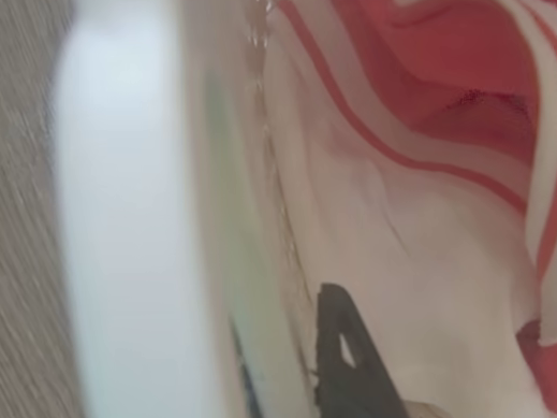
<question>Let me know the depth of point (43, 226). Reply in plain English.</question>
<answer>In this image, the depth of point (43, 226) is roughly 0.208 meters.</answer>
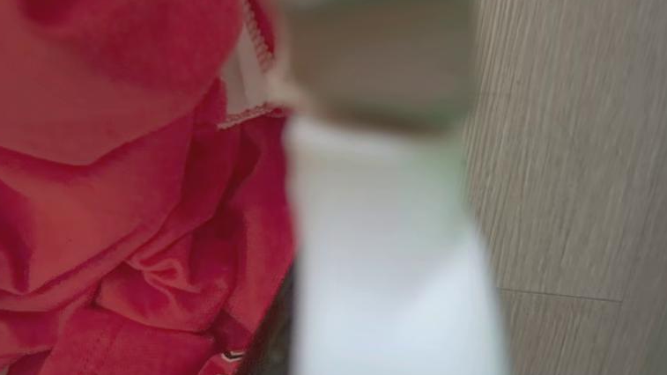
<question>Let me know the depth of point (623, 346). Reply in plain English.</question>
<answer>In this image, the depth of point (623, 346) is roughly 0.203 meters.</answer>
